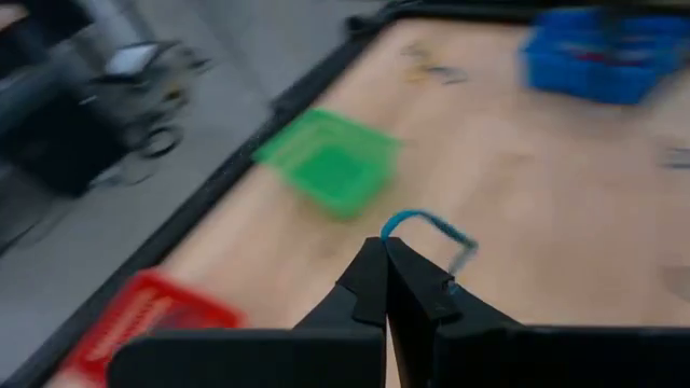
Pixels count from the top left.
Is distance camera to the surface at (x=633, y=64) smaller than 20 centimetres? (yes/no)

No

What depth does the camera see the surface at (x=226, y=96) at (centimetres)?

250.6 centimetres

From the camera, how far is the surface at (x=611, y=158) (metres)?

0.397 metres

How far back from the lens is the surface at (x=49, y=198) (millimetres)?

2191 millimetres

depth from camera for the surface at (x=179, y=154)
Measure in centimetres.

216.4 centimetres

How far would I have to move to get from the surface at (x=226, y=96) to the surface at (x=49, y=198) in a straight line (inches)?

51.2 inches

